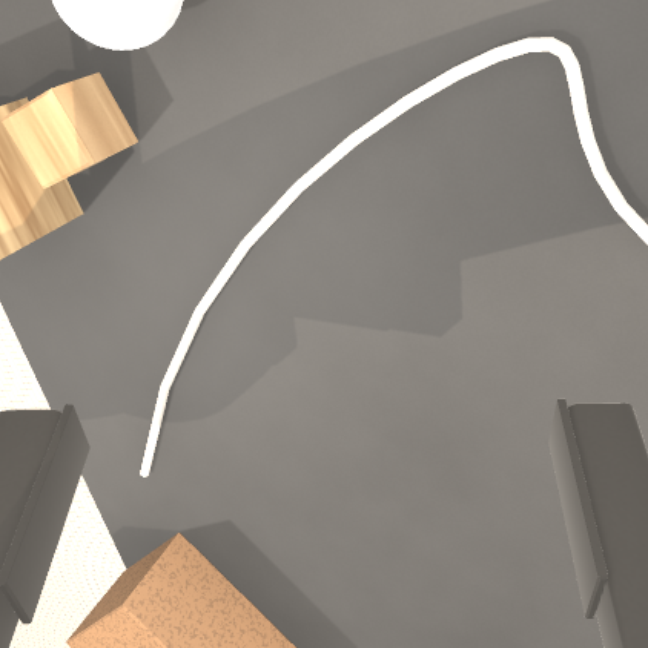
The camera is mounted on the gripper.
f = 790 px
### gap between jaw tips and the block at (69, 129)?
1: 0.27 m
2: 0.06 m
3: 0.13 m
3: 0.13 m

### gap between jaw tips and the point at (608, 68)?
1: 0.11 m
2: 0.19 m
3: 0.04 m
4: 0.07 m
1: 0.11 m

